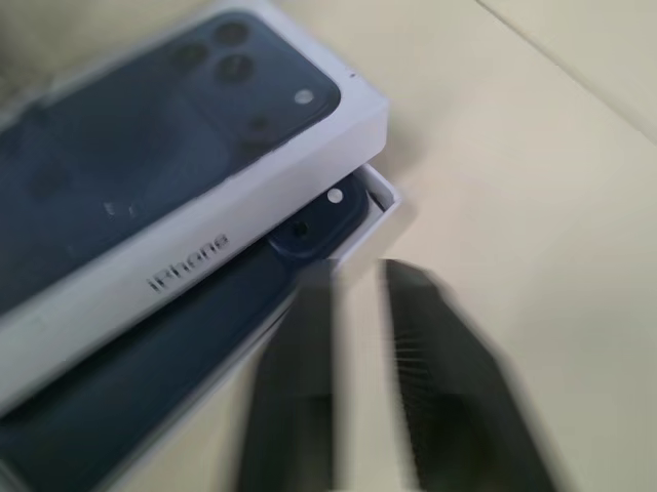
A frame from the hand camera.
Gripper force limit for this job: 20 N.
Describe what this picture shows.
A dark blue phone lies in an open white iPhone box with the lid partly over it, on a pale surface, with blurry dark gripper fingers in front.

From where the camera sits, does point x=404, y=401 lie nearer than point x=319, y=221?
yes

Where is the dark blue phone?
In the open white box, partly under the lid

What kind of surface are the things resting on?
A plain cream-coloured surface

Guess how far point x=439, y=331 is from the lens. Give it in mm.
Approximately 70 mm.

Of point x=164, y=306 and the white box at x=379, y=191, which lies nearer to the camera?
Point x=164, y=306 is closer to the camera.

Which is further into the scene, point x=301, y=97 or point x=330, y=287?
point x=301, y=97

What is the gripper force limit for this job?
The gripper force limit is 20 N.

